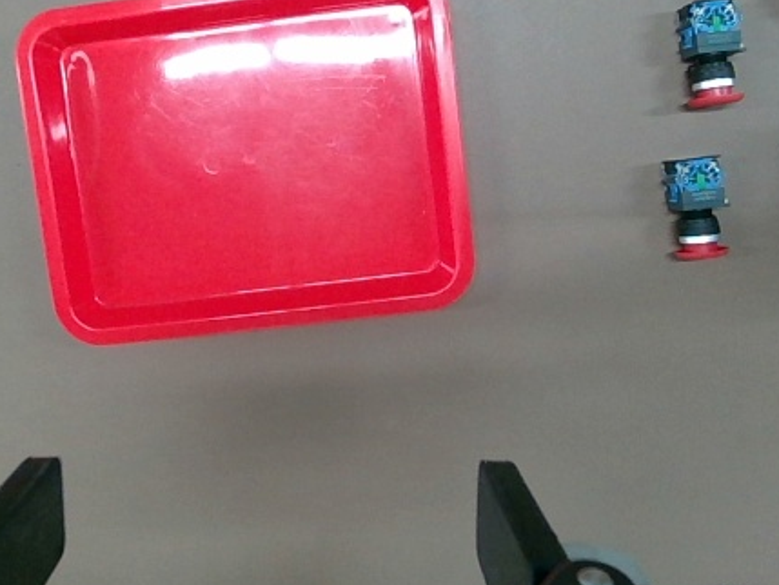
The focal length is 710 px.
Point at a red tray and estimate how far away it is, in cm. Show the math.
Pixel: (246, 146)
Endpoints: (34, 179), (460, 131)
Span in pixels = sqrt((460 - 34)^2 + (179 - 131)^2) = 429 px
Actual span ≈ 33.1 cm
Distance = focal length * actual span / span in pixels = 710 * 33.1 / 429 = 54.8 cm
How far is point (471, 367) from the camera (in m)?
0.58
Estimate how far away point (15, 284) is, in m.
0.59
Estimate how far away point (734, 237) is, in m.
0.56
